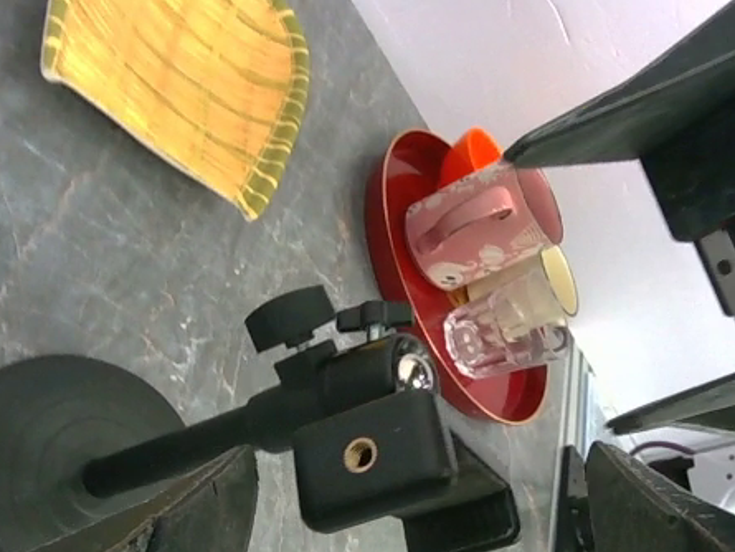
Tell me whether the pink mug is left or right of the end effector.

Right

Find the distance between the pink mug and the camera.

Roughly 51.9cm

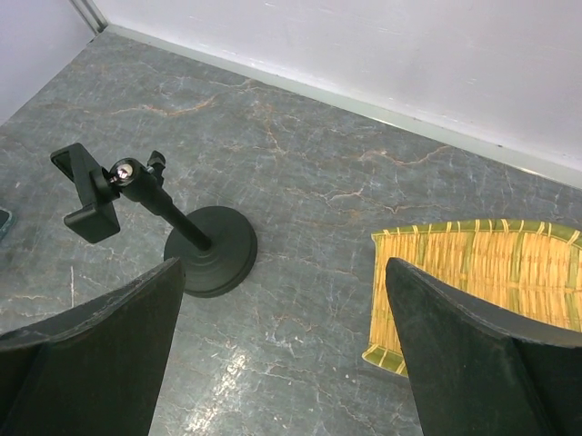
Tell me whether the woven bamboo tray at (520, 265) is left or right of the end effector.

Right

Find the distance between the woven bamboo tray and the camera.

Roughly 33.7cm

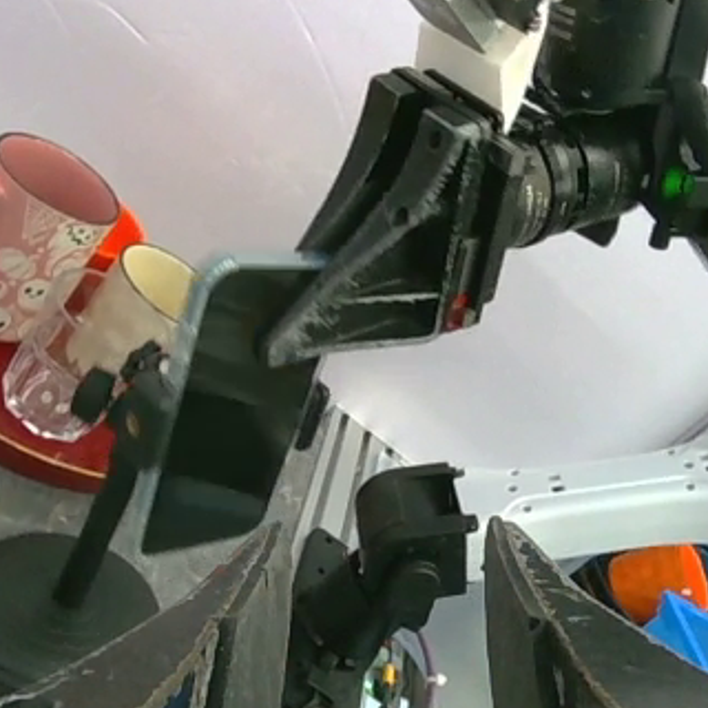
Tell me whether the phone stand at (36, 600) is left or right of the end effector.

Left

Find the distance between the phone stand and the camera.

Roughly 46.2cm

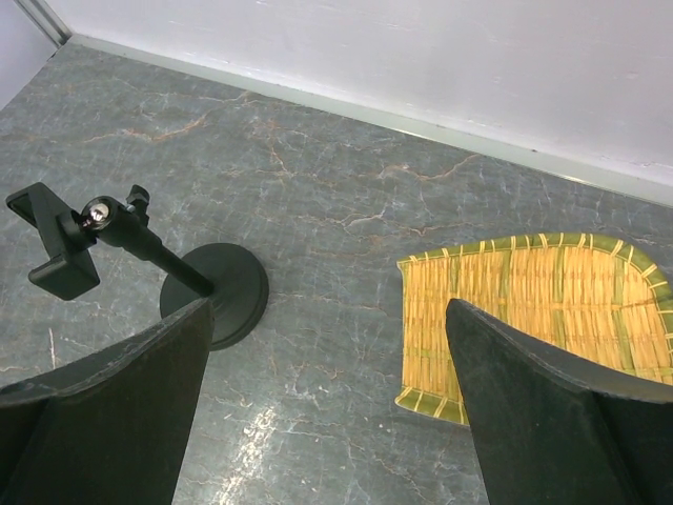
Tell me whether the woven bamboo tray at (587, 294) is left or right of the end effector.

Right

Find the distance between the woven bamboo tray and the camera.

Roughly 34.4cm

